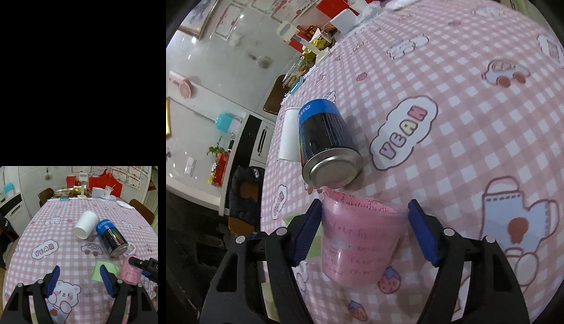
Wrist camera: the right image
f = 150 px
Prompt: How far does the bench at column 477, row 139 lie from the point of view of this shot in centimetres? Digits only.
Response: 10.6

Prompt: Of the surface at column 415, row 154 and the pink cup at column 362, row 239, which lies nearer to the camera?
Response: pink cup at column 362, row 239

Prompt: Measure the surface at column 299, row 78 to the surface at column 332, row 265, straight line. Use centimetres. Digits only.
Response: 61.6

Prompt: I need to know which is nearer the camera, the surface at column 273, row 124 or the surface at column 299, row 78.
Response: surface at column 299, row 78

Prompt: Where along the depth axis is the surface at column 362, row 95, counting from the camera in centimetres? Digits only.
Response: 22.5

